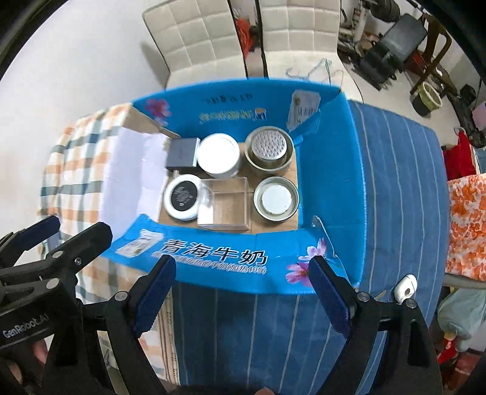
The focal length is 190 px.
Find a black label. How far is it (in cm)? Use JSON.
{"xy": [184, 194], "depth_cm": 27.9}
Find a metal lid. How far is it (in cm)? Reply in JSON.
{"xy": [269, 144], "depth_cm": 23.9}
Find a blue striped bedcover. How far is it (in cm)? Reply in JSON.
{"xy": [281, 343], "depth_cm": 25.4}
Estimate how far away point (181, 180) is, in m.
0.28
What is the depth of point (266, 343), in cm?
25.8
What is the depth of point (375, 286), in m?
0.24
